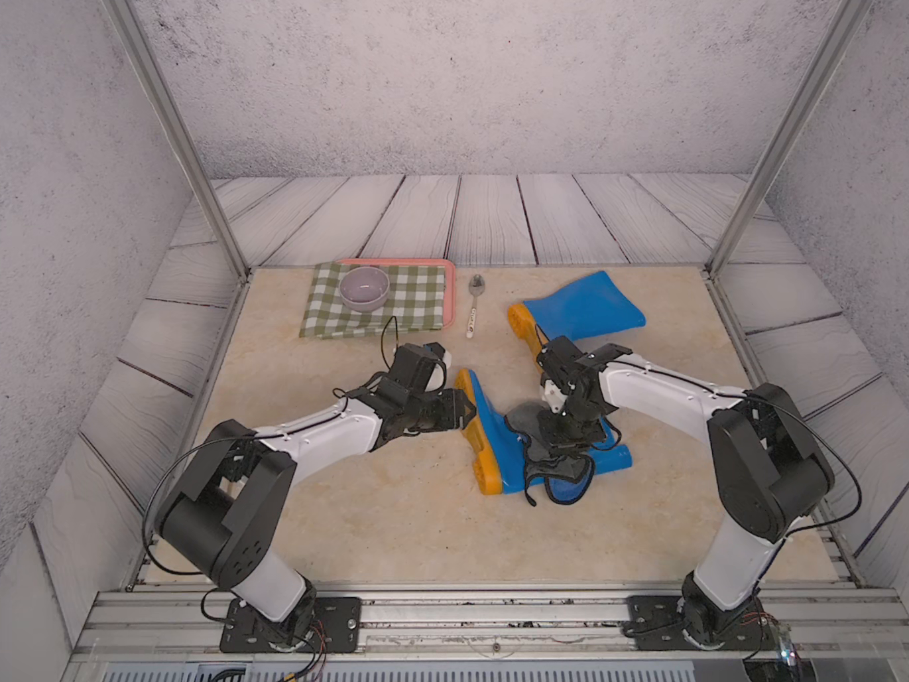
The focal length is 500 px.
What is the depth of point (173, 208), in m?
0.990
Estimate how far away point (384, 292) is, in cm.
110.2
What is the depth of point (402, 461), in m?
0.915
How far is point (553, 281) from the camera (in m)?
1.206
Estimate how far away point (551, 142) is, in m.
1.021
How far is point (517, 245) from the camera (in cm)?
122.7
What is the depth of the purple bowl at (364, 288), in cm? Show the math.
True span ≈ 11.8 cm
Edges: (339, 284), (389, 293)
Span in pixels = √((389 − 339)² + (293 − 284)²) = 51 px
Distance from the camera = focal length × true span / span in pixels = 500 × 11.8 / 51 = 115.7 cm
